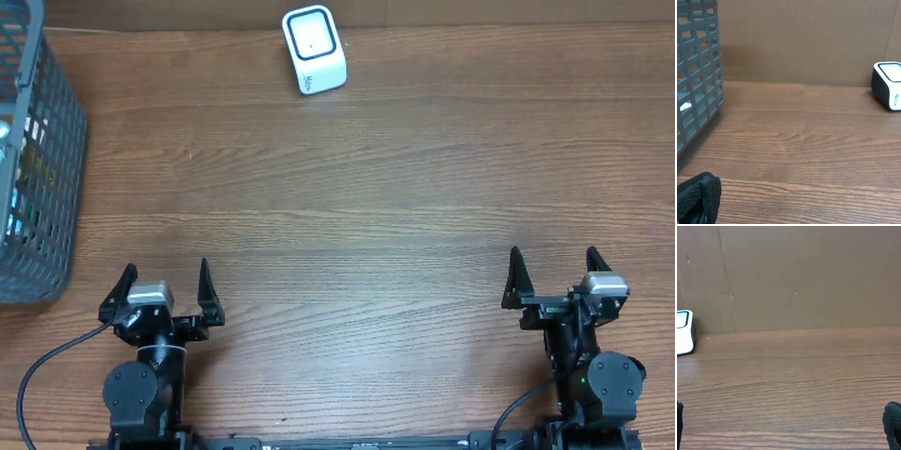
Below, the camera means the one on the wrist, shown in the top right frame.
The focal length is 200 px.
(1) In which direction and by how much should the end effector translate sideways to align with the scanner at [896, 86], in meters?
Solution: 0.194 m right, approximately.
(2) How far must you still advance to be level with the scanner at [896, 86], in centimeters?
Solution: The scanner at [896, 86] is 37.5 cm ahead.
